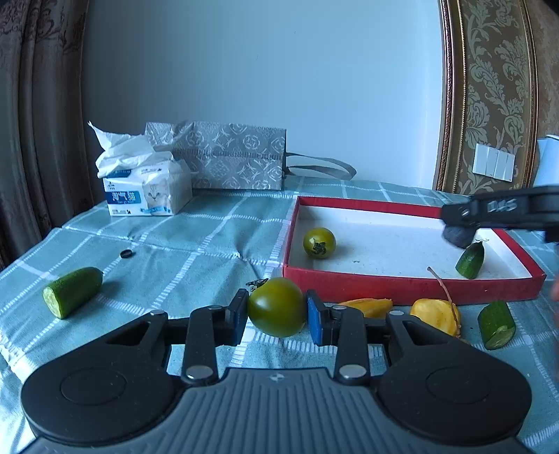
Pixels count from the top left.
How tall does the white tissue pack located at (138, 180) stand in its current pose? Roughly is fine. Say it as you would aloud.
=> twelve centimetres
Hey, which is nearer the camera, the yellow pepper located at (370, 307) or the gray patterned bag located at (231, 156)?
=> the yellow pepper
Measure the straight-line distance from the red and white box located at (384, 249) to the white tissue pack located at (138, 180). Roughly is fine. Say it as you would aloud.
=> thirty-six centimetres
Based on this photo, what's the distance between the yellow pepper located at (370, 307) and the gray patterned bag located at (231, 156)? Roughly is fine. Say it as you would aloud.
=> thirty-nine centimetres
